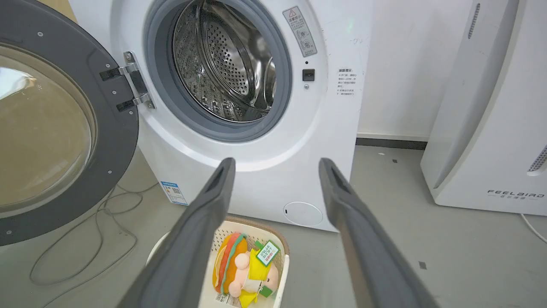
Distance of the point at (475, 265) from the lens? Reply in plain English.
Its depth is about 0.523 m.
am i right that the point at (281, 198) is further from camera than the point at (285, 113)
Yes.
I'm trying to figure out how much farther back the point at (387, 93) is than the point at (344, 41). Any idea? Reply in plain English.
Estimated 0.498 m.
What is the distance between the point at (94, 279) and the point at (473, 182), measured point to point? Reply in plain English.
They're about 1.145 m apart.
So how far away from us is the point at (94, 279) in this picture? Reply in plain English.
0.602 m.
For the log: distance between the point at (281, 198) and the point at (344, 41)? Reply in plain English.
The distance is about 0.414 m.
